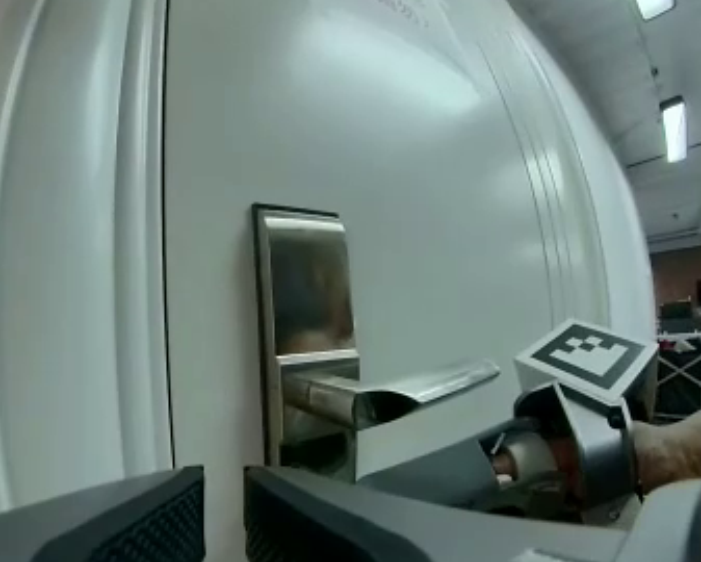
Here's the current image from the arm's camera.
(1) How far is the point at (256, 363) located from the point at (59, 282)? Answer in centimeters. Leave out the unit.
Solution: 12.3
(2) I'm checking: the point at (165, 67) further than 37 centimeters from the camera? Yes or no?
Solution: no
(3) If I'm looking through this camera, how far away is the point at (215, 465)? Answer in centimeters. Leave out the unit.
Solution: 15.5
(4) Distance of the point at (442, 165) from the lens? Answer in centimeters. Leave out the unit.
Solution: 35.4
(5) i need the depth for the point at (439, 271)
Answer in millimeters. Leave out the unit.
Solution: 315
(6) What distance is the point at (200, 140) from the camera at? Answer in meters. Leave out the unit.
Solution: 0.182
